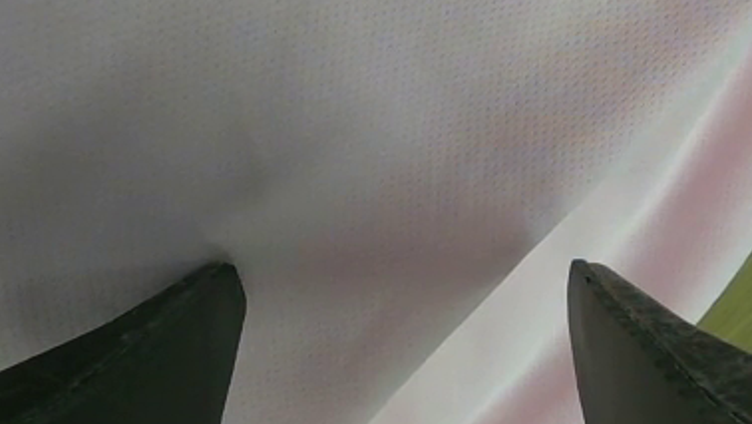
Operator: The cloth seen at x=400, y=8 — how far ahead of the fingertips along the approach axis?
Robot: Looking down the gripper's axis, the fingertips are behind the cloth seen at x=400, y=8 by 2.6 cm.
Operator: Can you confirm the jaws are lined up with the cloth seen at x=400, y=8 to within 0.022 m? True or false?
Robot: false
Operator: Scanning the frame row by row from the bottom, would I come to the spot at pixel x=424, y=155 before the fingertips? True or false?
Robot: False.
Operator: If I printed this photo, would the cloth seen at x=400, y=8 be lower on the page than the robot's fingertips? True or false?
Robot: False.
